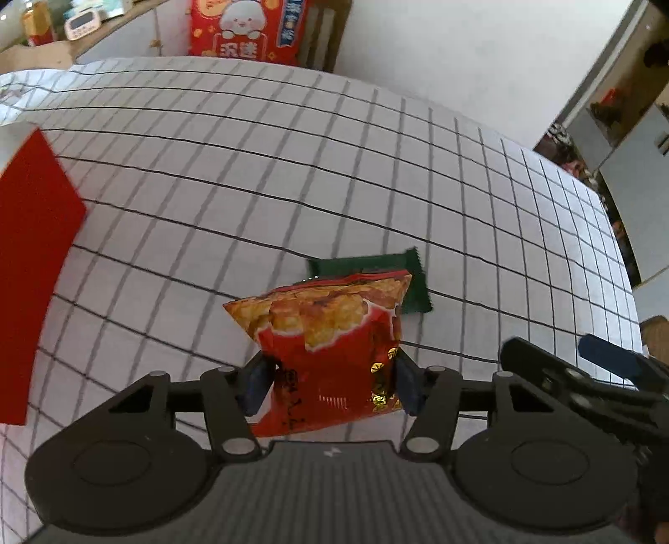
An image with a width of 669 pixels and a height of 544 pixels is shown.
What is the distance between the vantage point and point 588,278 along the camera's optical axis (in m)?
0.286

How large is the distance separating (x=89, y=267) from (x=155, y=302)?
0.075m

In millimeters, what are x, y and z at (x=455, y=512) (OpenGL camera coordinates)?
(21, -40, -39)

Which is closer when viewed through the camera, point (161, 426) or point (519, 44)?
point (161, 426)

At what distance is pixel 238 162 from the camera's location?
10.36 inches

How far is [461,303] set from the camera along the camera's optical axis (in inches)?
9.43

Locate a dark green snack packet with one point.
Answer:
(376,268)

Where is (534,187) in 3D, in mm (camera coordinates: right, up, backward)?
(264, 119, -333)

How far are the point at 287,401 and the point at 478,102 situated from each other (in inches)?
44.26

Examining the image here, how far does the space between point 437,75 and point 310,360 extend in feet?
3.432

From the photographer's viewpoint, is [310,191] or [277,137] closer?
[310,191]

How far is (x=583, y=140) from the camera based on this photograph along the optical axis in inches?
68.62

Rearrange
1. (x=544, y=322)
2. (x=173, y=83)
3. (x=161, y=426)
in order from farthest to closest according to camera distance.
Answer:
(x=173, y=83)
(x=544, y=322)
(x=161, y=426)

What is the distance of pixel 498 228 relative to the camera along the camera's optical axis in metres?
0.284

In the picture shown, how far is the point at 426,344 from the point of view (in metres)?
0.219

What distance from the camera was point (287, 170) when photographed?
268mm

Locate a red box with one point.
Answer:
(29, 268)

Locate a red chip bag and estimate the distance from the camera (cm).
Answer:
(330, 335), 12.8 cm

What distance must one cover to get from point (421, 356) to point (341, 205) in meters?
0.138

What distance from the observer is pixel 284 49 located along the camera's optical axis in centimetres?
70.5
